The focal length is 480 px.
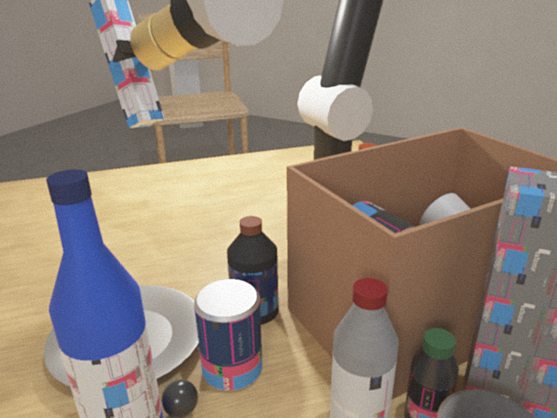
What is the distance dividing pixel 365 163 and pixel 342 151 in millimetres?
354

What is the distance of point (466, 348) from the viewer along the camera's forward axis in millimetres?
586

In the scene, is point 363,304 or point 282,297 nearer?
point 363,304

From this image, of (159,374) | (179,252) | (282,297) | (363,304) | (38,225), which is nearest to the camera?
(363,304)

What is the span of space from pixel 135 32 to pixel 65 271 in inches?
17.62

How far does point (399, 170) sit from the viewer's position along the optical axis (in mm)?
686

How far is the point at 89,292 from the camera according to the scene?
15.26 inches

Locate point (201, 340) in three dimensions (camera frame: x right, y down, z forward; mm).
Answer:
(-86, 147, 542)

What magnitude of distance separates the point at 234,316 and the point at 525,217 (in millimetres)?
297

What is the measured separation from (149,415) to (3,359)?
27.2 cm

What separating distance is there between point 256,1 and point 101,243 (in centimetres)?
37.8

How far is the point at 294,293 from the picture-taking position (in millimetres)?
662

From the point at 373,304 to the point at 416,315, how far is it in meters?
0.12

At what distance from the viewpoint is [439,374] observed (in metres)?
0.47

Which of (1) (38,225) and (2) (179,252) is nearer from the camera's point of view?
(2) (179,252)

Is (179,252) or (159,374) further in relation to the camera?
(179,252)

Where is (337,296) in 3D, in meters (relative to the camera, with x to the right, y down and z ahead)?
(0.068, 0.101, 0.559)

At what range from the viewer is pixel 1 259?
822mm

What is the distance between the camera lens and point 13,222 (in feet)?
3.09

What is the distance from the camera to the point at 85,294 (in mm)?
387

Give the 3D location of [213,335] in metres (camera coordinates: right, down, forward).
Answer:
(-0.070, 0.137, 0.524)

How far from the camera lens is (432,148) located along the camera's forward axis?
2.304ft

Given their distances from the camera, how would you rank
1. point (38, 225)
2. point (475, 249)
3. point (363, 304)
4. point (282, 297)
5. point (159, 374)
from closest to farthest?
point (363, 304) < point (475, 249) < point (159, 374) < point (282, 297) < point (38, 225)
